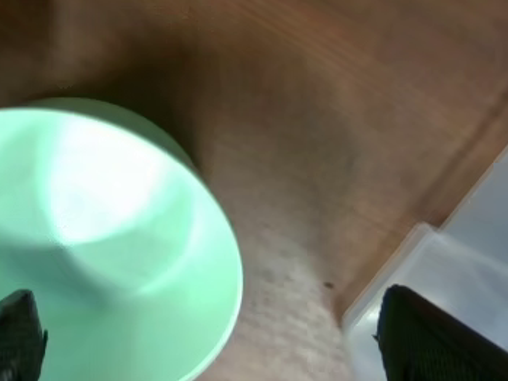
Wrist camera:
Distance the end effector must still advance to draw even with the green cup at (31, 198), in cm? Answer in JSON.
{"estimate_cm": 9.1}
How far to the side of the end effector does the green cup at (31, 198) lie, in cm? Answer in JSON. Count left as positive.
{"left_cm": 7.3}
